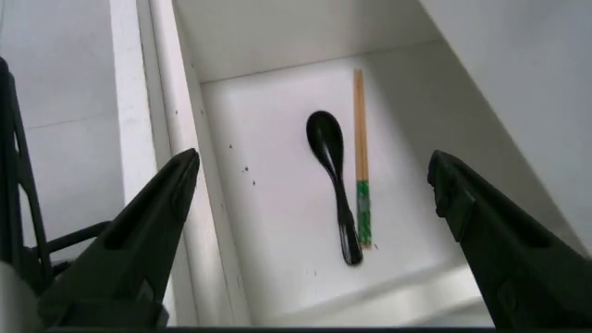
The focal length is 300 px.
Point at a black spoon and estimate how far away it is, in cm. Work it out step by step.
Pixel: (326, 139)
Opposite edges: (318, 111), (357, 265)
Size in pixels = sqrt((357 - 318)^2 + (265 - 111)^2) = 159 px
Real size: about 16.8 cm
Depth = focal length * real size / size in pixels = 300 * 16.8 / 159 = 31.7 cm
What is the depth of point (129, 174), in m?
0.149
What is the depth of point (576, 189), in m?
0.132
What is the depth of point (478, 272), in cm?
8.9
